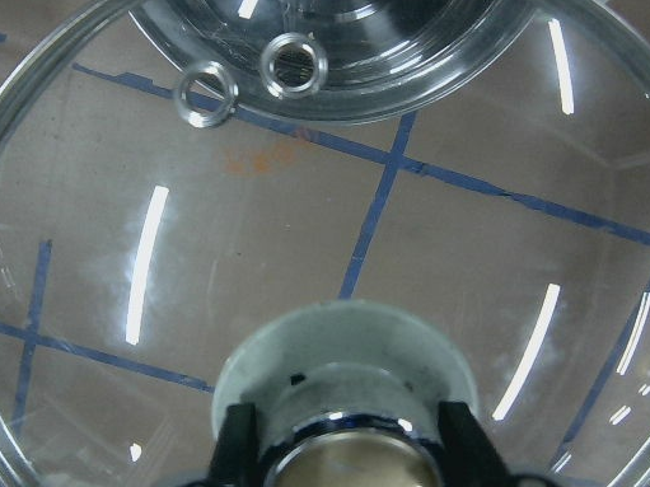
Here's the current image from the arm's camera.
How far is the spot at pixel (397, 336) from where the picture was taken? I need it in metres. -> About 0.156 m from the camera.
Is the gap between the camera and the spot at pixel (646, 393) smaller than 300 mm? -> No
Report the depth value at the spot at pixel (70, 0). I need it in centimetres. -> Roughly 41.1 cm.
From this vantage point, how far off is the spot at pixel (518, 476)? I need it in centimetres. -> Approximately 11.8 cm.
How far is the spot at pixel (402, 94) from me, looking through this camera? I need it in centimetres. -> I'd estimate 31.2 cm.
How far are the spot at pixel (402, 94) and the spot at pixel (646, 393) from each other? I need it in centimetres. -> Just about 38.2 cm.
